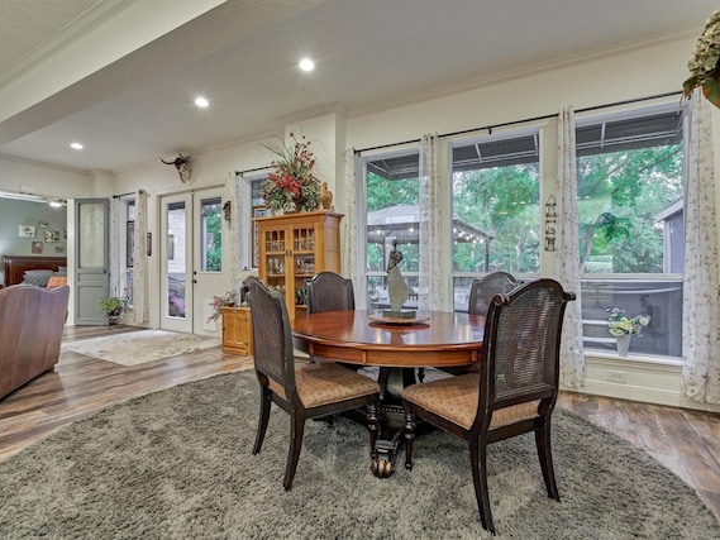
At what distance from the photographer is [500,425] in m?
1.56

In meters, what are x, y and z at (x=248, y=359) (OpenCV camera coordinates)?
(-1.25, 1.01, 4.27)

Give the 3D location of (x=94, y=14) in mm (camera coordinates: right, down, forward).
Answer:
(-1819, -1749, 2580)

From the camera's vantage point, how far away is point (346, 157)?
432cm

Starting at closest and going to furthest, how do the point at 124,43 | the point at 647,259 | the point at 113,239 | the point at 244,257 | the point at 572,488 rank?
the point at 572,488 < the point at 124,43 < the point at 647,259 < the point at 244,257 < the point at 113,239

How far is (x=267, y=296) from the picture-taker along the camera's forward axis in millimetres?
1805

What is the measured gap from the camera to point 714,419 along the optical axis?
8.86 ft

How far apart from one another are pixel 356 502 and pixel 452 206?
2.99 meters

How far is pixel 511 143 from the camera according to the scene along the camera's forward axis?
3.71m

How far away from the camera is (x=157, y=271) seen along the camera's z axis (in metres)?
6.30

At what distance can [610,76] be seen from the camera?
3138 millimetres

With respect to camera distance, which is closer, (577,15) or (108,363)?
(577,15)

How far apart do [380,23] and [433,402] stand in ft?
8.54

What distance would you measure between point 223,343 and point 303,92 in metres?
3.05

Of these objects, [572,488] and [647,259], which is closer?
[572,488]

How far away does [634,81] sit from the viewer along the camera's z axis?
3.06m

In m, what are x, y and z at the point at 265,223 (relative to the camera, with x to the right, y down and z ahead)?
(-1.12, -0.55, 4.46)

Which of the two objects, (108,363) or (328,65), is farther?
(108,363)

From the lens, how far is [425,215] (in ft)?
12.6

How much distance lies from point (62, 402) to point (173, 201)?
12.9ft

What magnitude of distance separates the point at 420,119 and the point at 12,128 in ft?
13.5

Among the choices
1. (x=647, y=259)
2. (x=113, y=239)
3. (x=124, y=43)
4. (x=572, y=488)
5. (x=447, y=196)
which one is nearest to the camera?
(x=572, y=488)

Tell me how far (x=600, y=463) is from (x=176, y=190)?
6.18 m
